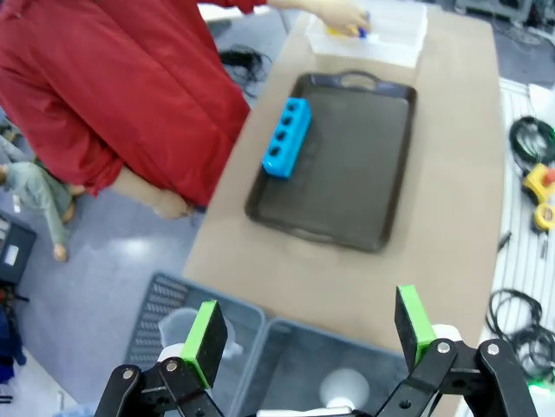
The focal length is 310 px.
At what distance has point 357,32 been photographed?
673mm

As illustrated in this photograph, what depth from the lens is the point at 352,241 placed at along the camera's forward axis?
21.93 inches

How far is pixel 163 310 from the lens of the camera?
21.50 inches

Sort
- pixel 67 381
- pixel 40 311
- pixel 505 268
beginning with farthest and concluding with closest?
pixel 40 311 > pixel 67 381 > pixel 505 268

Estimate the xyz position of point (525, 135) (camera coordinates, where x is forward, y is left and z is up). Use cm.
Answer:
(66.3, -68.0, 21.8)

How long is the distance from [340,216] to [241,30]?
7.624 ft

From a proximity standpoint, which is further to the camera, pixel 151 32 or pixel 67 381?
pixel 67 381

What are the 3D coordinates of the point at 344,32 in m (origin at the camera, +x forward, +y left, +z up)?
(0.668, -0.159, 0.440)

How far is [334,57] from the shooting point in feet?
2.441

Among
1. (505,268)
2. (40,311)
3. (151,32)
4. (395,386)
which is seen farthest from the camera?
(40,311)

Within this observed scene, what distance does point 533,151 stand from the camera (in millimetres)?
639

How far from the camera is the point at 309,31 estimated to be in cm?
70.9

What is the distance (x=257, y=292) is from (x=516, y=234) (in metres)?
0.624

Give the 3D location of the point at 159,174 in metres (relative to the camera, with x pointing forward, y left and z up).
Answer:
(0.728, 0.294, 0.097)

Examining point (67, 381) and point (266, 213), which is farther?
point (67, 381)

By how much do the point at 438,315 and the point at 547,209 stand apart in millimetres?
422

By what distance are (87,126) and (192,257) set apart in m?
0.360

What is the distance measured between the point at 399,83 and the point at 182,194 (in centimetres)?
61.9

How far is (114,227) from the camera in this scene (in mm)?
1957

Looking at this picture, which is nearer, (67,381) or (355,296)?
(355,296)

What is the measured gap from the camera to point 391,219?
1.788 ft

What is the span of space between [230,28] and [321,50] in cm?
206.1

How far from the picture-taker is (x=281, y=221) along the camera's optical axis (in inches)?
24.42
